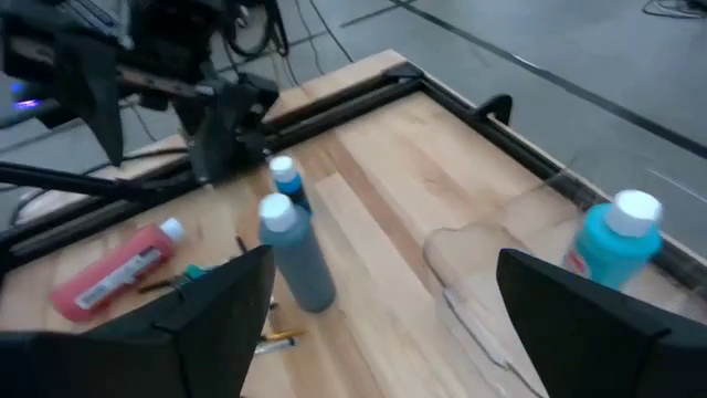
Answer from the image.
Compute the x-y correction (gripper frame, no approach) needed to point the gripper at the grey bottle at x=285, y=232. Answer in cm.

Aligning the claw with the grey bottle at x=285, y=232 in the gripper's own frame takes 7.0 centimetres left and 7.9 centimetres down.

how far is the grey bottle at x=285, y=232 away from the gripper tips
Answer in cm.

The distance from the fingertips to the grey bottle at x=285, y=232 is 21.4 centimetres.

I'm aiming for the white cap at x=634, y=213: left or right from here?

In this image, the white cap at x=634, y=213 sits on the gripper's right.

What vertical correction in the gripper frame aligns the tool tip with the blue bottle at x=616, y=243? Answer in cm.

For the arm to point straight at the blue bottle at x=616, y=243, its up/down shift in the tool frame is 6.6 centimetres down.

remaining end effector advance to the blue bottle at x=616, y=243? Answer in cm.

Ignoring sideways offset, the blue bottle at x=616, y=243 is ahead of the fingertips along the gripper's axis by 13.8 centimetres.

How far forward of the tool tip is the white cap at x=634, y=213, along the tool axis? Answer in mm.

For the fingertips to be even with the white cap at x=634, y=213, the arm must advance 133 millimetres.

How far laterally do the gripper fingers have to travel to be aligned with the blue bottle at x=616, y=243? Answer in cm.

The left/right gap between the gripper fingers and the blue bottle at x=616, y=243 measures 18.3 centimetres right.

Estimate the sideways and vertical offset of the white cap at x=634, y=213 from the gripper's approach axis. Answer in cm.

In the gripper's own frame, pointing the fingers straight at the white cap at x=634, y=213 calls for a shift of 18.5 centimetres right and 4.0 centimetres down.

